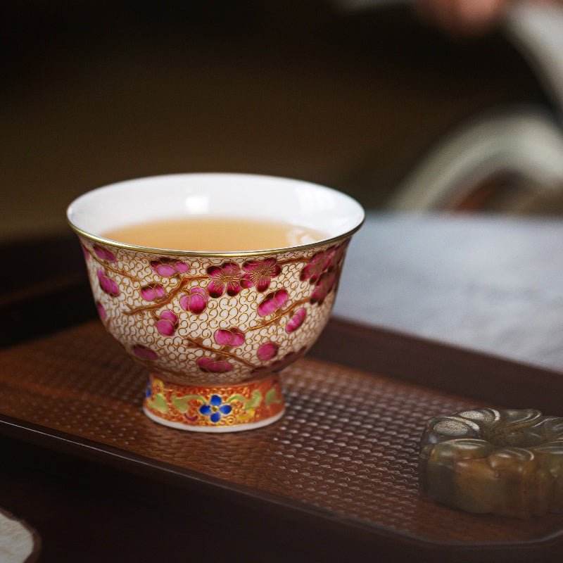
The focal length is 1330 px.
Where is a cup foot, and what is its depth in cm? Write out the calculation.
Pixel: (214, 405)
Endpoints: (143, 405), (283, 405)
Size in pixels = 283 - 143 = 140 px
Real size ≈ 3.5 cm
Distance from the camera = focal length × real size / size in pixels = 1330 × 3.5 / 140 = 33.2 cm
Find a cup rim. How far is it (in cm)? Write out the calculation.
Pixel: (214, 252)
Endpoints: (66, 219), (364, 219)
Size in pixels = 364 - 66 = 298 px
Real size ≈ 6.9 cm
Distance from the camera = focal length × real size / size in pixels = 1330 × 6.9 / 298 = 30.8 cm
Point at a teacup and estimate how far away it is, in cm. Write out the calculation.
Pixel: (214, 292)
Endpoints: (143, 408), (284, 180)
Size in pixels = √((284 - 143)² + (408 - 180)²) = 268 px
Real size ≈ 6.4 cm
Distance from the camera = focal length × real size / size in pixels = 1330 × 6.4 / 268 = 31.8 cm
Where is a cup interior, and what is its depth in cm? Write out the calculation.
Pixel: (214, 203)
Endpoints: (71, 205), (362, 209)
Size in pixels = √((362 - 71)² + (209 - 205)²) = 291 px
Real size ≈ 7.7 cm
Distance from the camera = focal length × real size / size in pixels = 1330 × 7.7 / 291 = 35.2 cm
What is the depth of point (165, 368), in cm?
31.9
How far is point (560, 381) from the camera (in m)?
0.337
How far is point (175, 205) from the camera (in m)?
0.354
